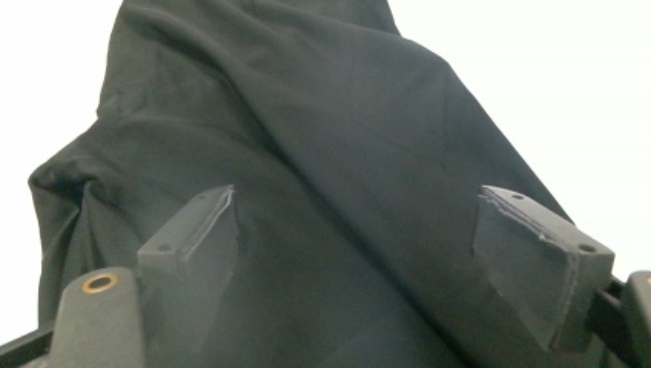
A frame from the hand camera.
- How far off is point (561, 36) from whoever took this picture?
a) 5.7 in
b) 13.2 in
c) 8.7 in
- c)
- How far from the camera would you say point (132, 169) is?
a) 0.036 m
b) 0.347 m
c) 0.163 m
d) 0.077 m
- c)
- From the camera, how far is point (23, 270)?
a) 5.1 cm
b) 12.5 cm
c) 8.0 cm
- b)
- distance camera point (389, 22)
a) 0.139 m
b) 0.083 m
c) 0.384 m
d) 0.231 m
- d)
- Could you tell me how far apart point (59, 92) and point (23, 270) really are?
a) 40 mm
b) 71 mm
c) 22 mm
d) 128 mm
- d)
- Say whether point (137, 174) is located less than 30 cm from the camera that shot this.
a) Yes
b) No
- a)
